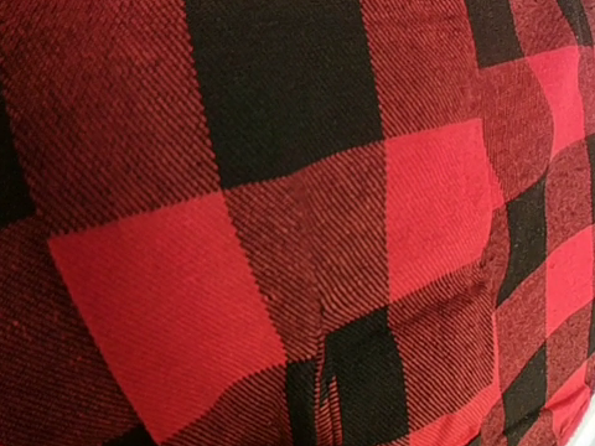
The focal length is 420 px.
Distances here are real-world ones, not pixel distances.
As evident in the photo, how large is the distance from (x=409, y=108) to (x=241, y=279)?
5.2 cm

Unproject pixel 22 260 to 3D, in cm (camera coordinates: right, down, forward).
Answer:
(-4.1, 0.5, 5.3)

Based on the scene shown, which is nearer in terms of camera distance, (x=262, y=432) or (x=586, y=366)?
(x=262, y=432)

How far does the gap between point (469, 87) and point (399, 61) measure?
0.027 meters

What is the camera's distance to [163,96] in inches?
2.39

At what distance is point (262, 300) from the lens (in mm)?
73

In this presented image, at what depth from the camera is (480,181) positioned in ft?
0.348

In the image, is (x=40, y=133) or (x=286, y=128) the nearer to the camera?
(x=40, y=133)

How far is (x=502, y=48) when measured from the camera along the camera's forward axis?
111 mm

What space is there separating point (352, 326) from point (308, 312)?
0.48 inches

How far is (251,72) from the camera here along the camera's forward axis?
68 millimetres

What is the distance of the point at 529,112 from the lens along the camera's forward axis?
12.2 centimetres

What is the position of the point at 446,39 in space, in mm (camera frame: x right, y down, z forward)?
(37, -47, 94)

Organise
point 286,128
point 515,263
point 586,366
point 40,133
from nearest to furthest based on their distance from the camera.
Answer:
point 40,133
point 286,128
point 515,263
point 586,366

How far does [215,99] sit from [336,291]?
43 millimetres

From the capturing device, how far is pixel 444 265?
98mm

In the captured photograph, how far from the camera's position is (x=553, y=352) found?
15.4 centimetres

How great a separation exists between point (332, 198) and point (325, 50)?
2.9 cm

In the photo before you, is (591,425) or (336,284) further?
(591,425)

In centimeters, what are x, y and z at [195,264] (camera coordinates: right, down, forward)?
(-1.7, 0.7, 6.6)

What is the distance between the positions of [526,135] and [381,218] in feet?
0.239

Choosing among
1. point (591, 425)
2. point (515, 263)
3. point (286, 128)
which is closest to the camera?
point (286, 128)

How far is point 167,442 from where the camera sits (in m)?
0.066
